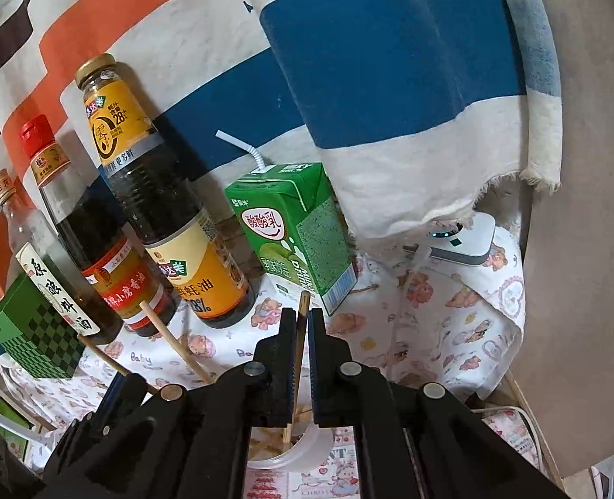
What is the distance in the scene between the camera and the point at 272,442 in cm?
17.2

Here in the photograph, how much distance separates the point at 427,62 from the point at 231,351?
0.242 metres

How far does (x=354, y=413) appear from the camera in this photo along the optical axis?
0.217 ft

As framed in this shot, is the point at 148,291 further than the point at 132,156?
Yes

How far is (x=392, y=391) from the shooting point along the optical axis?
71 mm

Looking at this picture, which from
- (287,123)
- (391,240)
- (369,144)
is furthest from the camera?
(287,123)

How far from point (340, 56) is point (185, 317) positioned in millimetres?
268

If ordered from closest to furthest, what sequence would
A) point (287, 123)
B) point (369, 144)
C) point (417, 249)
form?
point (369, 144), point (287, 123), point (417, 249)

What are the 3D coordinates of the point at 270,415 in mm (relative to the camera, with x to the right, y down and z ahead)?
(-10, 48, 66)

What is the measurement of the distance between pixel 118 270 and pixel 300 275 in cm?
17.5

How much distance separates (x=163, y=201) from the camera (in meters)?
0.163

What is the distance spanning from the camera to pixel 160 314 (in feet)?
0.817

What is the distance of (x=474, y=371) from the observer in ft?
0.955

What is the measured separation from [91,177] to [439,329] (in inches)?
14.34

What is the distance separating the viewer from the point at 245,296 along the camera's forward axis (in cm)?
22.8

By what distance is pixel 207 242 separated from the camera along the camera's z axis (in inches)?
7.53

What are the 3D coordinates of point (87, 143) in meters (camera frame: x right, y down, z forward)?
(-0.183, -0.088, 0.154)

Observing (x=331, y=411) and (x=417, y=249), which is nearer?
(x=331, y=411)

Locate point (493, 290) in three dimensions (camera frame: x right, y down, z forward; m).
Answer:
(0.157, 0.035, 0.183)

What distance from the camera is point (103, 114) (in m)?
0.122

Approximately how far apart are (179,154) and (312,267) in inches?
5.50

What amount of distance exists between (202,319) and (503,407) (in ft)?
1.208
